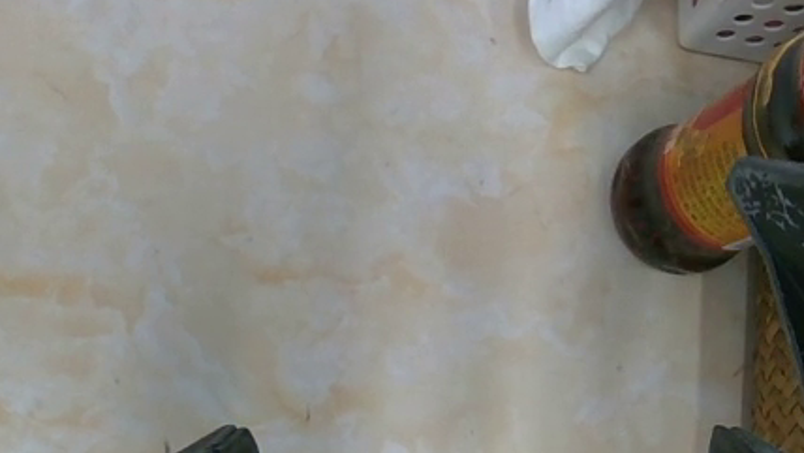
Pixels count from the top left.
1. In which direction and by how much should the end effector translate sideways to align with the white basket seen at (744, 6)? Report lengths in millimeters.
Right 114 millimeters
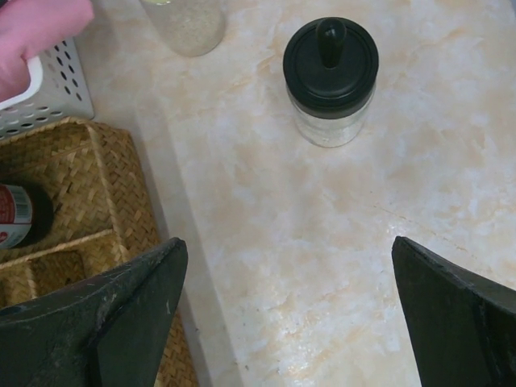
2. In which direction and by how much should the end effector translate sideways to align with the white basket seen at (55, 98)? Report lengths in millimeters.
Left 204 millimeters
